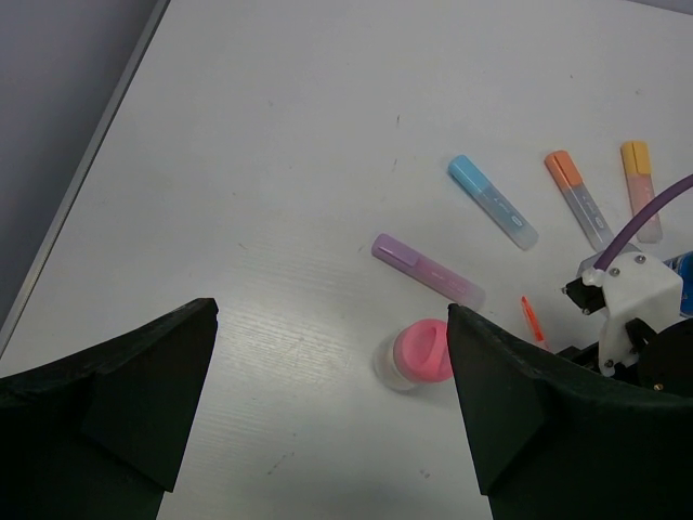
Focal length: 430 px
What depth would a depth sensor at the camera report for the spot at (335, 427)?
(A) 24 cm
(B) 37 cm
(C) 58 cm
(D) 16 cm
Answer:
(B) 37 cm
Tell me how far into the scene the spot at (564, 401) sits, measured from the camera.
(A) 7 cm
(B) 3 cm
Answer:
(A) 7 cm
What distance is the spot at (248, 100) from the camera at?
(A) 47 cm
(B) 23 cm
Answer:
(A) 47 cm
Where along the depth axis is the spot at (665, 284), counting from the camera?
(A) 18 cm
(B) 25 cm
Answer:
(B) 25 cm
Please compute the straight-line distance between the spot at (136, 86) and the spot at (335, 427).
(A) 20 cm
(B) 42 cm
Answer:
(B) 42 cm
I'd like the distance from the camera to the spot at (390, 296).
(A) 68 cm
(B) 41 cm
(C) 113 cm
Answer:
(B) 41 cm
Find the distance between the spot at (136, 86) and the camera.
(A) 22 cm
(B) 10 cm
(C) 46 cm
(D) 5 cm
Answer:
(C) 46 cm
